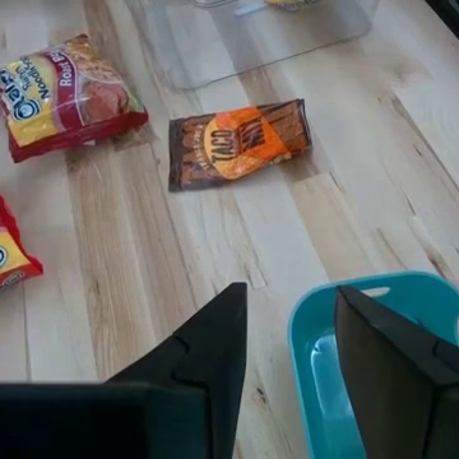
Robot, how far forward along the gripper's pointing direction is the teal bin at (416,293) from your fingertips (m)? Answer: 0.130 m.
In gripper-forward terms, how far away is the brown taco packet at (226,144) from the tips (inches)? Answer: 10.5 in.
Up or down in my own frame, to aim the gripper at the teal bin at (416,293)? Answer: Down.
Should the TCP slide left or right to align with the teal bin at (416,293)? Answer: Right.
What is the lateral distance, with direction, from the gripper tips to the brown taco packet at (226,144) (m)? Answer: 0.035 m left.
